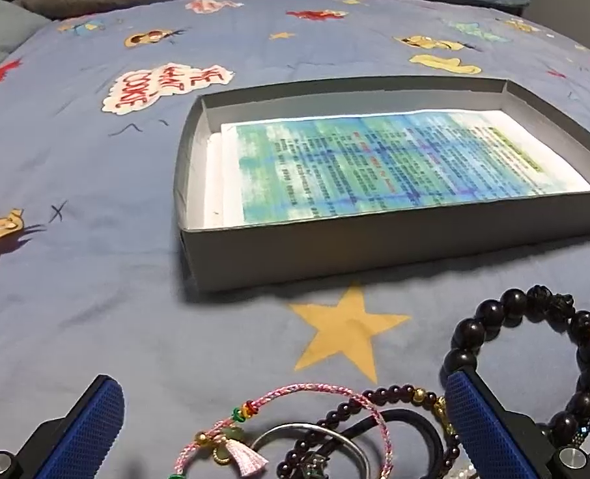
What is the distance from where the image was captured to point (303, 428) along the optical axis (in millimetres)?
140

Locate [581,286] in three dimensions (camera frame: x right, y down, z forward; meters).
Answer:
(0.158, 0.023, 0.179)

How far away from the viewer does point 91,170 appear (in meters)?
0.281

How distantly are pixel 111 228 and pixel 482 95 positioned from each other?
33.8 centimetres

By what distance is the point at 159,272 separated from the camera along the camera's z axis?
19.7 centimetres

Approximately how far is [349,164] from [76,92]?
1.232 feet

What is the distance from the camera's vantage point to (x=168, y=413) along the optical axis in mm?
142

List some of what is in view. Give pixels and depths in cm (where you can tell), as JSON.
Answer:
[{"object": "blue cartoon-print bedspread", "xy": [26, 330], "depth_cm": 15.9}, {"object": "pink cord bracelet", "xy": [221, 473]}]

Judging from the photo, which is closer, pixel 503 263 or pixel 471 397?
pixel 471 397

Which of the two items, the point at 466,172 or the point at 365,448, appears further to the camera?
the point at 466,172

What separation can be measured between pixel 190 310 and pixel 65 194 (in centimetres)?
15.9

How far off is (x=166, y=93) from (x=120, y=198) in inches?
7.82

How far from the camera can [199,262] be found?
0.562ft

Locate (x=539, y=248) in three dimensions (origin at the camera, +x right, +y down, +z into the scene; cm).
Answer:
(13.9, 0.3, 19.9)

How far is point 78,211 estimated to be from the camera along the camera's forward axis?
0.795 feet

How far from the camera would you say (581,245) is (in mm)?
198

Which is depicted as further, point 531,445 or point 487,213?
point 487,213

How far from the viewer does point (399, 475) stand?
13.1cm
